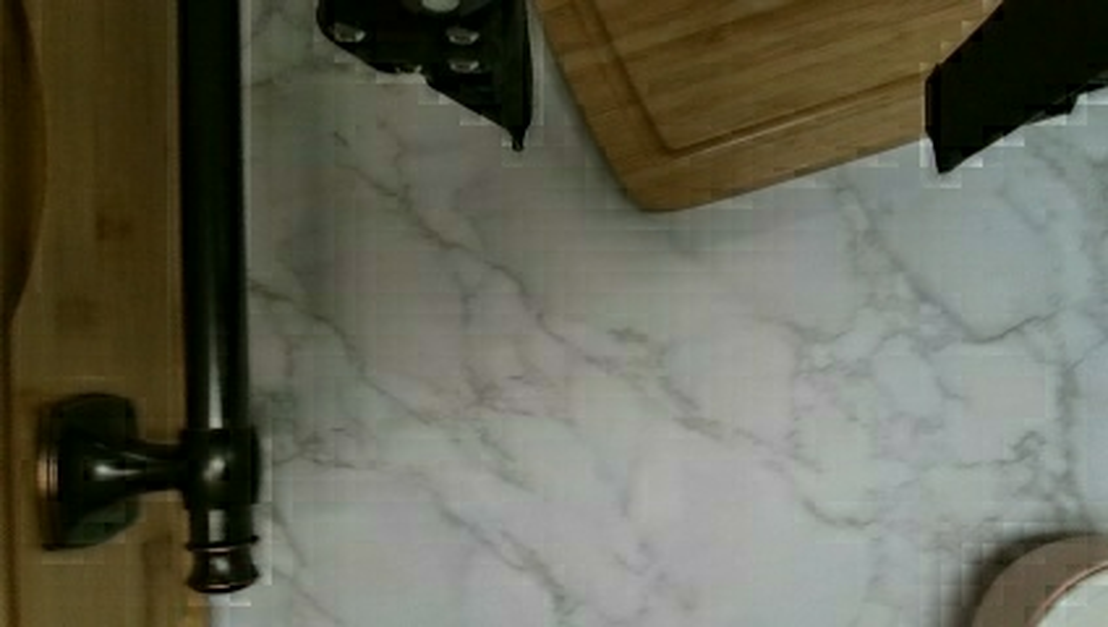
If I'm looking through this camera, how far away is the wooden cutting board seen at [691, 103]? Along the camera's viewing axis, the wooden cutting board seen at [691, 103] is 13.6 inches out.
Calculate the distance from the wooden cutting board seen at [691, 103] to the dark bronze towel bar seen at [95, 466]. distance from the wooden cutting board seen at [691, 103] to the dark bronze towel bar seen at [95, 466] is roughly 10.4 inches
